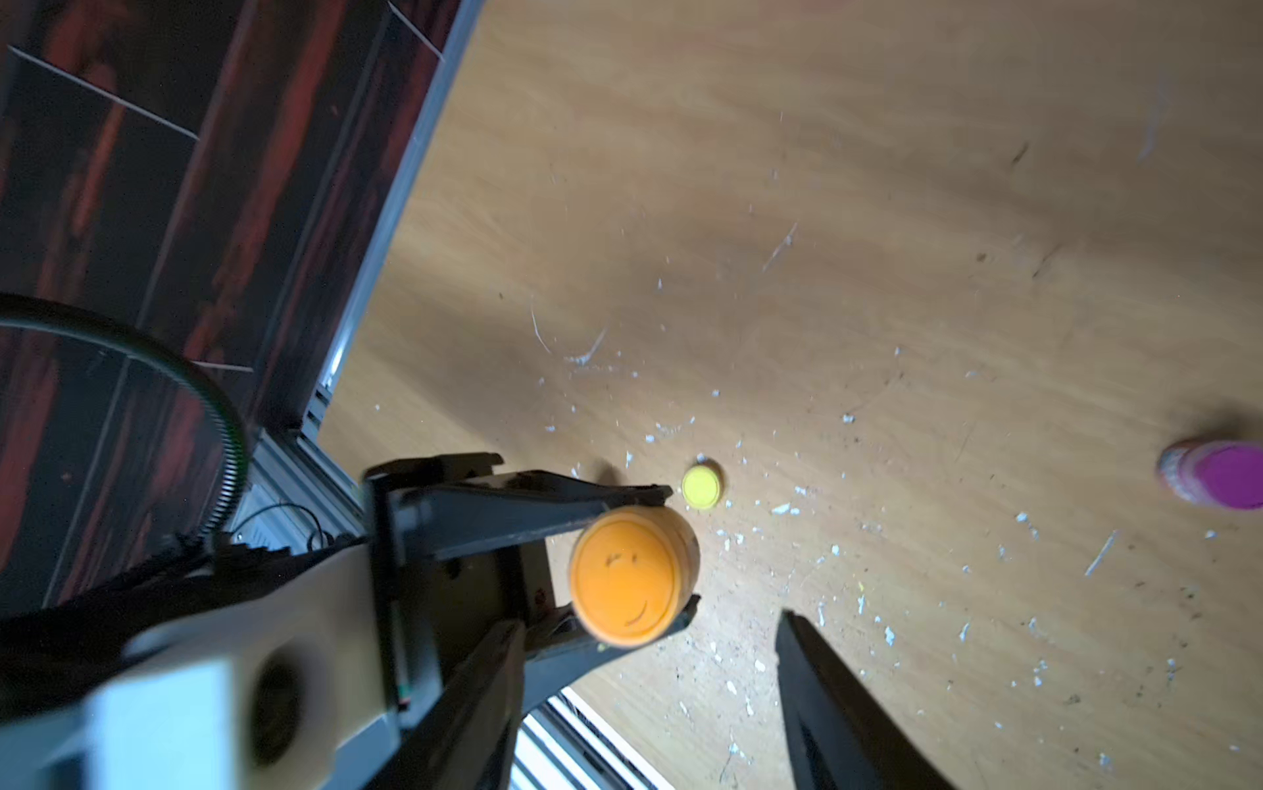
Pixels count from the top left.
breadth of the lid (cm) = 3.1
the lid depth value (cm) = 11.9
